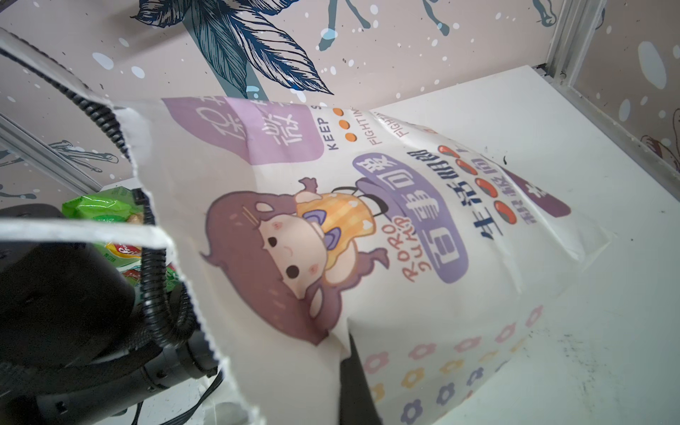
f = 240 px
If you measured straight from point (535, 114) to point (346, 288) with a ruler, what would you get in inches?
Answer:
approximately 17.7in
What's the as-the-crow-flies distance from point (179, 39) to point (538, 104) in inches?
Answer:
approximately 25.5in
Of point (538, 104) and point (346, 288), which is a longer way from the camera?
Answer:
point (538, 104)
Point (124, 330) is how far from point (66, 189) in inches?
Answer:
approximately 33.5in
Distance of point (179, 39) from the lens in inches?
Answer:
approximately 17.9in
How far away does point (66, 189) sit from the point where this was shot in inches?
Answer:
approximately 26.4in
